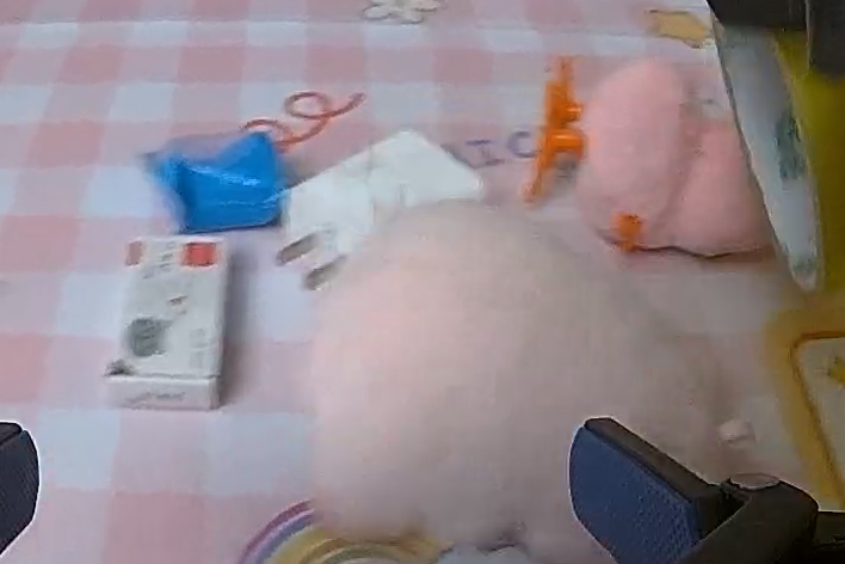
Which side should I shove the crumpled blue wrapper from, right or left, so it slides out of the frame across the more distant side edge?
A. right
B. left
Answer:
B
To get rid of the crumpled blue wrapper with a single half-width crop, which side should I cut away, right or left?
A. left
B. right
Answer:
A
